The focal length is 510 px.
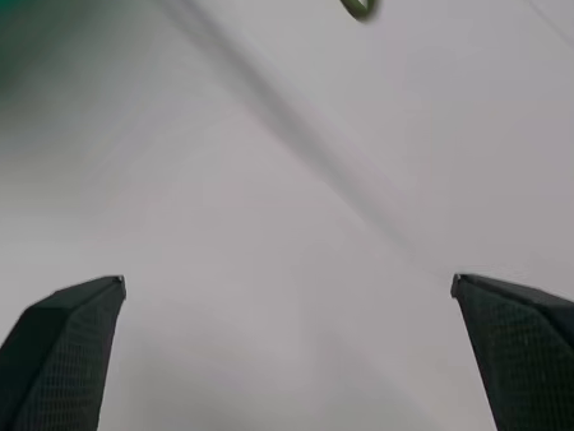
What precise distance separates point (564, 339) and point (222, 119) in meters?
0.156

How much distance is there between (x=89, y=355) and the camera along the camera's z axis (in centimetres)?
8.0

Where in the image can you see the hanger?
(361, 9)

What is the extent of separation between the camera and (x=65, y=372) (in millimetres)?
68

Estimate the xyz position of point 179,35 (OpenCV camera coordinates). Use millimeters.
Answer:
(-44, -73, 206)

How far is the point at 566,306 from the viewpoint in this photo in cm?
7.9

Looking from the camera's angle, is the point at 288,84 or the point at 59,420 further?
the point at 288,84

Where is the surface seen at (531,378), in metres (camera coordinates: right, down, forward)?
(0.037, 0.025, 0.079)

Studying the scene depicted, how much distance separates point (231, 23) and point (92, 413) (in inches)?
7.13

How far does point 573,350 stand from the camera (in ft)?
0.234

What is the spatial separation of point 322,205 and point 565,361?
0.144 meters

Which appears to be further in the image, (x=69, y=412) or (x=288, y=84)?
(x=288, y=84)

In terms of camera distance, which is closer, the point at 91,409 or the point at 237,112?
the point at 91,409

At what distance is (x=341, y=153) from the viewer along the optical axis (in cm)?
22.5

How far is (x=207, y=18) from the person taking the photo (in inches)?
8.44

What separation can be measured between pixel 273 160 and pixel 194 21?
67mm

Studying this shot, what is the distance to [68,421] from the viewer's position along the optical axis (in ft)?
0.224

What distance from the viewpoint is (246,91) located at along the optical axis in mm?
213
